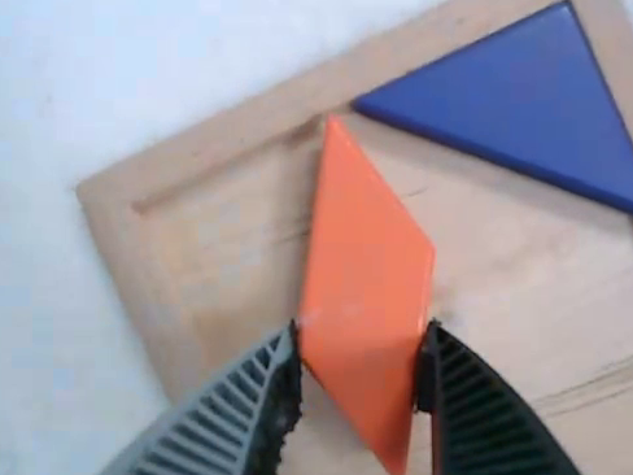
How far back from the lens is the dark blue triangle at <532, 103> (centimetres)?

12 centimetres

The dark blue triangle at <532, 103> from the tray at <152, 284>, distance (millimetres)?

90 millimetres

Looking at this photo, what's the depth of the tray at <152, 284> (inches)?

5 inches

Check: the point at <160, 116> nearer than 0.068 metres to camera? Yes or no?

no

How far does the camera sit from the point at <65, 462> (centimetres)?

14 centimetres

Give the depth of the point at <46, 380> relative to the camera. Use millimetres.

140 millimetres

